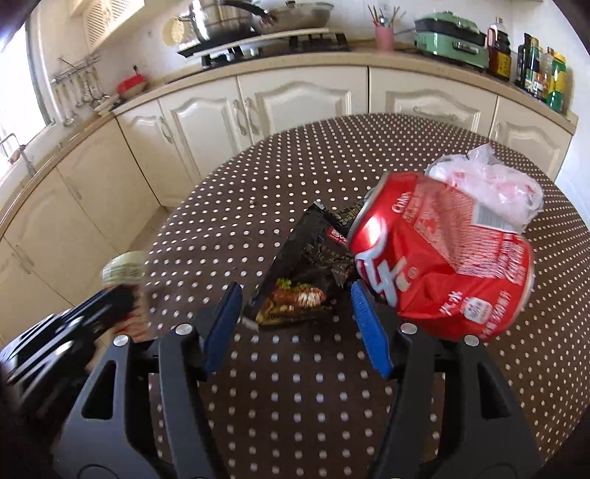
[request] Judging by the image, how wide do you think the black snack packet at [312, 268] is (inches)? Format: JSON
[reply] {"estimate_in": 1.7}
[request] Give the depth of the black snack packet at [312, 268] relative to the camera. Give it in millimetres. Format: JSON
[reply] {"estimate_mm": 133}
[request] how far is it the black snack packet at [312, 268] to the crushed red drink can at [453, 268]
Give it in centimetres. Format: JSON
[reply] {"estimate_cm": 8.0}
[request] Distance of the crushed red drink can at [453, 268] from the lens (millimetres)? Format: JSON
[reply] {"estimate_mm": 91}
